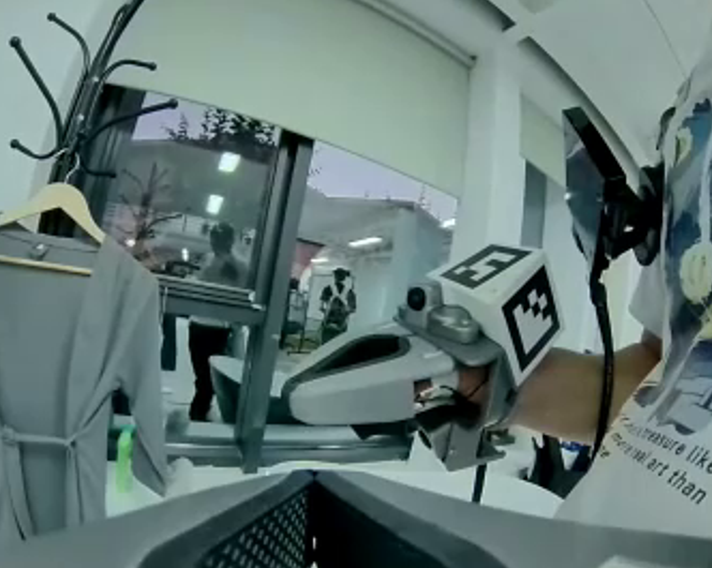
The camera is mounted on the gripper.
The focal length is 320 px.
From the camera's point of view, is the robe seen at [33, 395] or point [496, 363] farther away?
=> the robe seen at [33, 395]
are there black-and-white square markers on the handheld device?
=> Yes, on the white cube.
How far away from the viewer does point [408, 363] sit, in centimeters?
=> 19.4 centimetres.
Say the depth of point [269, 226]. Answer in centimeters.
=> Depth: 110.4 centimetres.
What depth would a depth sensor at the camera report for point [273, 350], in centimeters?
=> 108.0 centimetres, roughly.
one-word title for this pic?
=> Robotics
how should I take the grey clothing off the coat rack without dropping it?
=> Lift it by the wooden hanger and unhook it from the rack.
